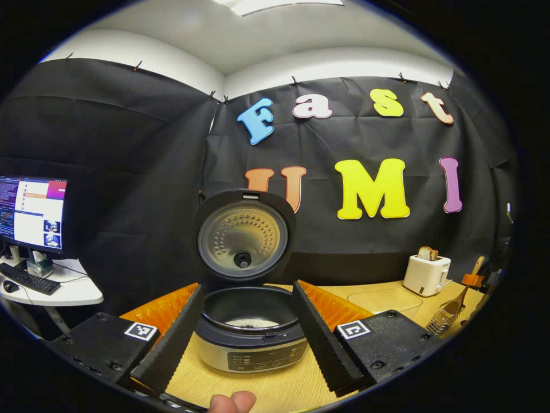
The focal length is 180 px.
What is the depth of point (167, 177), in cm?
85.7
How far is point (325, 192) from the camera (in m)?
0.729
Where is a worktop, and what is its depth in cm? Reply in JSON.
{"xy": [384, 298], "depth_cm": 44.4}
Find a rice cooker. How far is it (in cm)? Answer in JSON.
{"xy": [252, 338], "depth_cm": 17.1}
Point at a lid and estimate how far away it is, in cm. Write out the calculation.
Pixel: (243, 236)
Endpoints: (192, 234), (295, 236)
Apparent span = sqrt((295 - 192)^2 + (236 - 234)^2) = 103 px
True span ≈ 20.7 cm
Depth = focal length * true span / apparent span = 180 * 20.7 / 103 = 36.2 cm
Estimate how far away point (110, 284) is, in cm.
60.2
